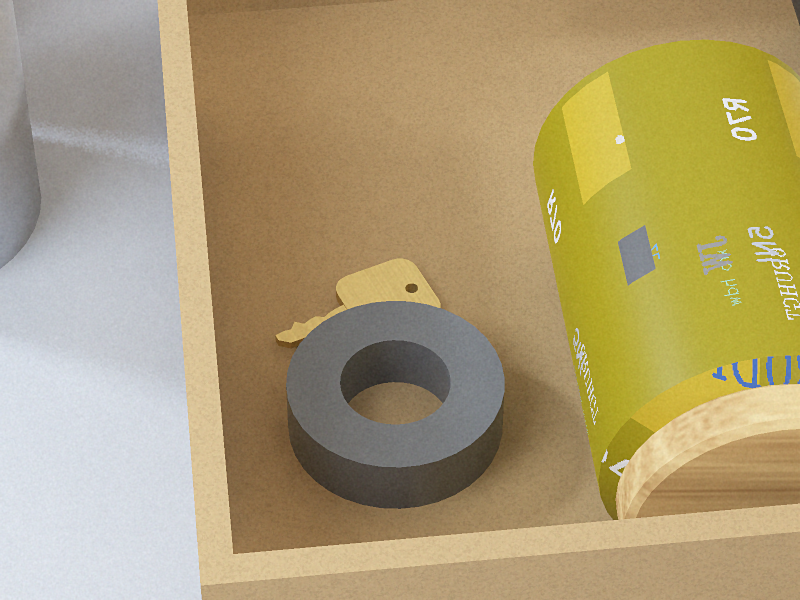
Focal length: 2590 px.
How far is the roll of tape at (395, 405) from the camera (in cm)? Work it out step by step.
True size ≈ 6.2 cm
Endpoints: (287, 405), (503, 405)
Size in pixels = 503 - 287 = 216 px
Depth = focal length × true size / size in pixels = 2590 × 6.2 / 216 = 74.3 cm
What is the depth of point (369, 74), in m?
0.864
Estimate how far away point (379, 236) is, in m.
0.814
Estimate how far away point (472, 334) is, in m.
0.761
